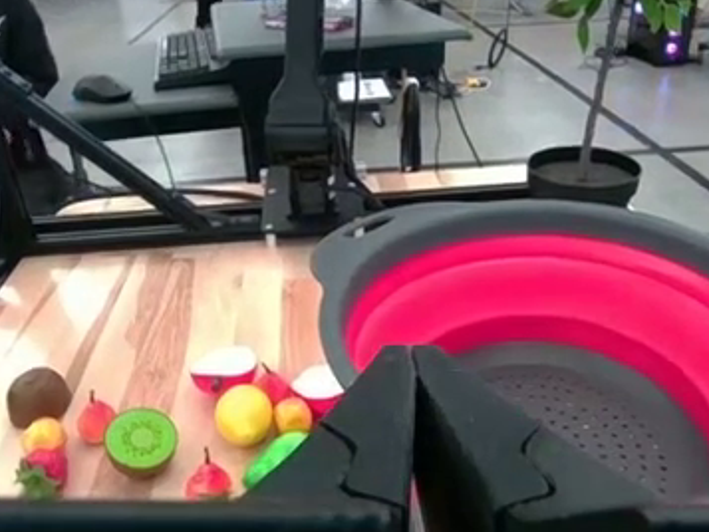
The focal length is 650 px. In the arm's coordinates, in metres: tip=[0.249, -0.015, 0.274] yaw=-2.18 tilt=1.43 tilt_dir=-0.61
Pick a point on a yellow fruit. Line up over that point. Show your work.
Yellow fruit: pixel (245, 413)
Spot straight below the gripper: below the picture
Offset right in the picture ≈ -0.099 m
Offset up in the picture ≈ 0.281 m
Picture right, in the arm's axes = (cos(yaw), sin(yaw)) = (cos(-2.18), sin(-2.18)) = (-0.572, -0.820)
Picture up, in the arm's axes = (-sin(yaw), cos(yaw)) = (0.820, -0.572)
Move = offset right · picture right + offset up · picture up = -0.099 · (-0.572, -0.820) + 0.281 · (0.820, -0.572) = (0.287, -0.080) m
New position = tip + move = (0.249, -0.015) + (0.287, -0.080) = (0.536, -0.095) m
Length of the move = √(0.287² + (-0.080)²) = 0.298 m
Already lined up (within 0.02 m)? 0.298 ≥ 0.02, so no
